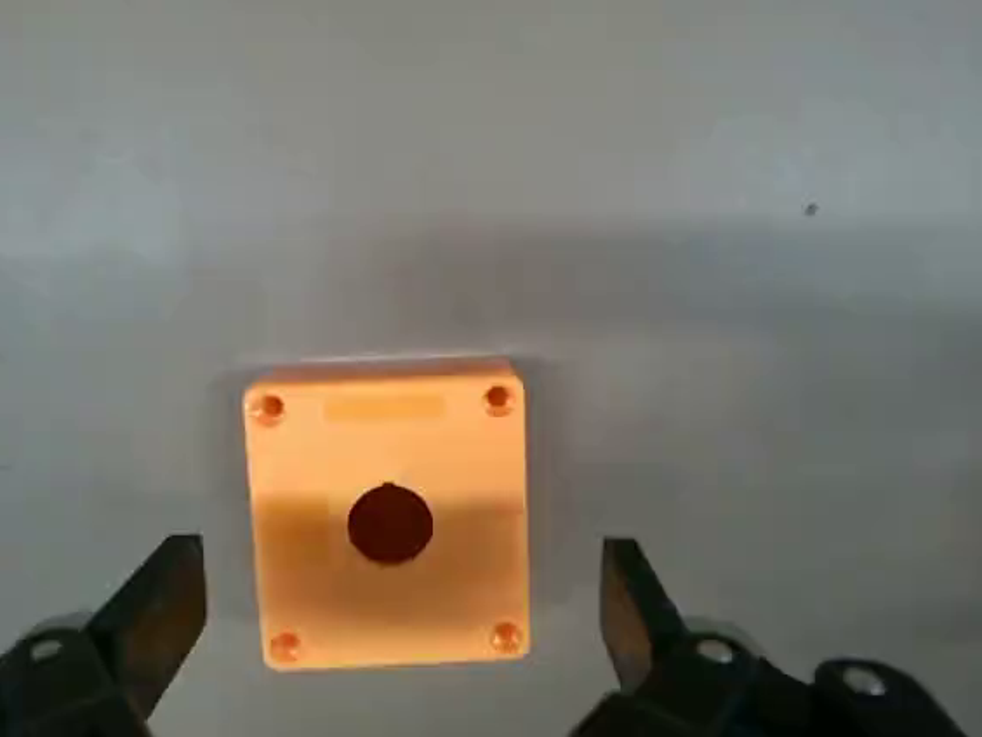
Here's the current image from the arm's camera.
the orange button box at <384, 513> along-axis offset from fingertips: 19mm
